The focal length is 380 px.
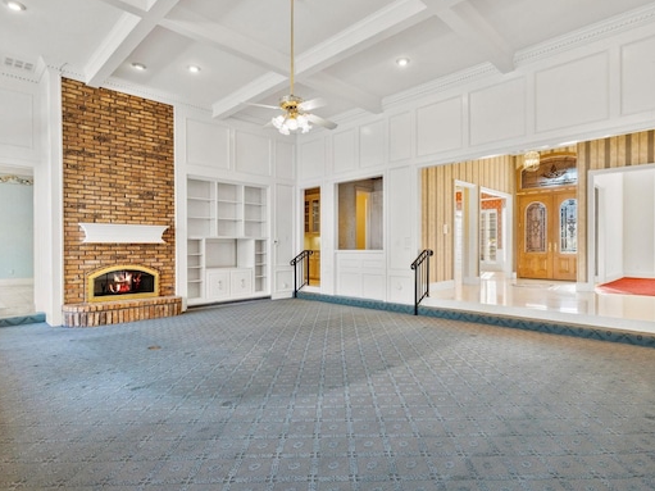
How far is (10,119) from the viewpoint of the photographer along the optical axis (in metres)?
6.06

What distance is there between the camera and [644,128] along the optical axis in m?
4.20

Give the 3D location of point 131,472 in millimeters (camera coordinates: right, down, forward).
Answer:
(-1018, 1188, 2067)

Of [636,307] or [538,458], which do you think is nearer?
[538,458]

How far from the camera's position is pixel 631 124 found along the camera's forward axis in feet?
14.0

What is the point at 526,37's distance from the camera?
4817mm

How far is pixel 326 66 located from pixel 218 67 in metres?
1.79

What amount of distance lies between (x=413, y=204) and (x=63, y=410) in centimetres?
554

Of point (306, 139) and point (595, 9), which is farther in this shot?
point (306, 139)

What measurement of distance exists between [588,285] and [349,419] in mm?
7491

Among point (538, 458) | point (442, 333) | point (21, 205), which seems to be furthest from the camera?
point (21, 205)

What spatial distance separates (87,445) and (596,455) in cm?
295

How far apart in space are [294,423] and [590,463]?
175 centimetres

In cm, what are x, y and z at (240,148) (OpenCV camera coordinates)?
(-182, -207, 816)

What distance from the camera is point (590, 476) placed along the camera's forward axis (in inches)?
72.5

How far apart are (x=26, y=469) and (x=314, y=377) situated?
1.97 metres

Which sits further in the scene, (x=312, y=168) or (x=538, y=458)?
(x=312, y=168)

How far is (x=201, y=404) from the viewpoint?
2.90 meters

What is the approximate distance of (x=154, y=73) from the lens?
6293mm

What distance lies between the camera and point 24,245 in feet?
34.2

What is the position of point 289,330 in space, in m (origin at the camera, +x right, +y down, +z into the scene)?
(-0.52, 1.19, 5.38)

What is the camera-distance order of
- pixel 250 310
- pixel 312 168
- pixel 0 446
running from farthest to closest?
pixel 312 168 > pixel 250 310 > pixel 0 446

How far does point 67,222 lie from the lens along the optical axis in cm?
616
